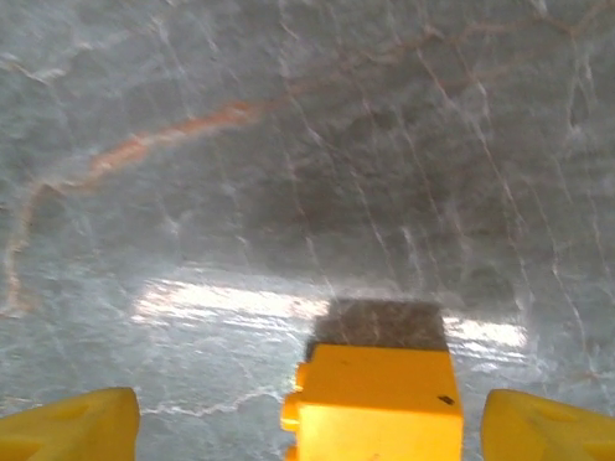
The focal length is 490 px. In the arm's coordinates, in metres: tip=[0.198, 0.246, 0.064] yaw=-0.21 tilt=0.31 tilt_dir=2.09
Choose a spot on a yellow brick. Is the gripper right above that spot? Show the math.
Yellow brick: at (375, 414)
Spot straight below the gripper: (347, 316)
Gap right in the picture ≈ 0.012 m
Gap up in the picture ≈ -0.011 m
Picture right, in the arm's axes = (cos(yaw), sin(yaw)) = (cos(-0.21), sin(-0.21)) = (0.978, -0.208)
Picture up, in the arm's axes = (-sin(yaw), cos(yaw)) = (0.208, 0.978)
Move = gap right * picture right + gap up * picture up = 0.012 * (0.978, -0.208) + (-0.011) * (0.208, 0.978) = (0.009, -0.013) m
Target = tip + move = (0.198, 0.246) + (0.009, -0.013) = (0.207, 0.233) m
Length of the move = sqrt(0.009^2 + (-0.013)^2) = 0.016 m
Lined up (within 0.02 m)? 0.016 < 0.02, so yes
